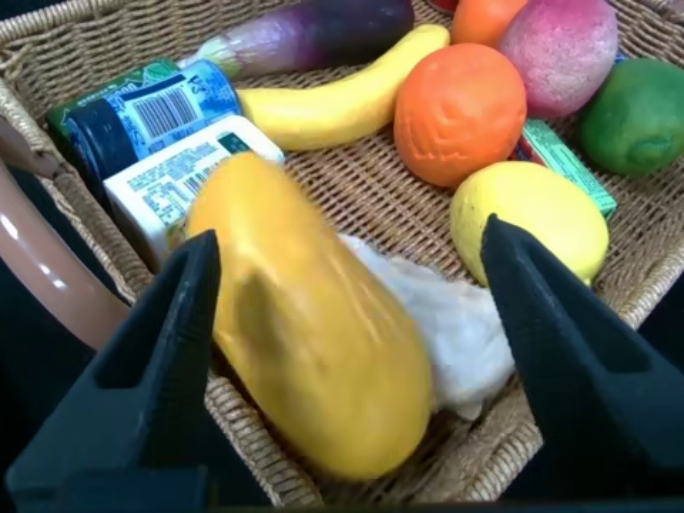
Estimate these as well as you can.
(1) Please determine whether the spot at pixel column 472, row 66 is closer to the camera than the smooth yellow loaf located at column 309, row 335. Reply YES or NO.
Solution: NO
(2) How much distance separates the camera from the spot at pixel column 245, row 60?
Solution: roughly 28.4cm
(3) What's the distance to the spot at pixel column 288, row 234 from the camera position?
Solution: roughly 14.6cm
